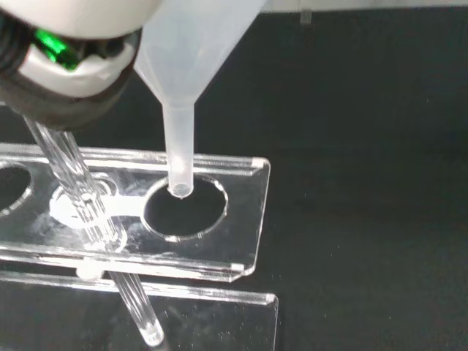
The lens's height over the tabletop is 0.36m.
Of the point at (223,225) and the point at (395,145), the point at (395,145) is lower.
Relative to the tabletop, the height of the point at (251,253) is 0.18m.
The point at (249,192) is 0.18m above the tabletop.
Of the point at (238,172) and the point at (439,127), the point at (238,172) is higher.
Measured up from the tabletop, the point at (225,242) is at 0.18m.
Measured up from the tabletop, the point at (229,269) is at 0.18m.
